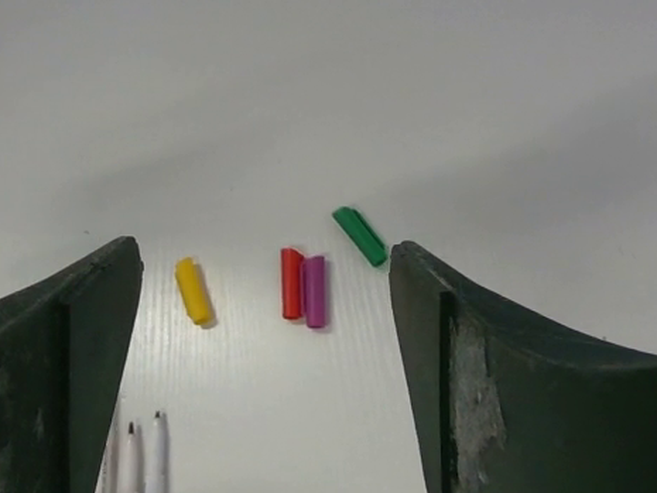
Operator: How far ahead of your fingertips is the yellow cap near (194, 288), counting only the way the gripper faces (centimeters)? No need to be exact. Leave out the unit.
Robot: 9
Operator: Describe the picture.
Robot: Two dark gripper fingers frame a pale surface with yellow, red, purple and green marker-cap-like pieces, and some white pens with dark tips lie at the lower left.
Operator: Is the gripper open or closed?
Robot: It is open.
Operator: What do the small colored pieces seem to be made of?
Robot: They seem to be made of plastic.
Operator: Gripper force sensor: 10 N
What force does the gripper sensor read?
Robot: The gripper force sensor reads 10 N.
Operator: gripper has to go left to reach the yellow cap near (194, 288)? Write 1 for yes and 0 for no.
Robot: 1
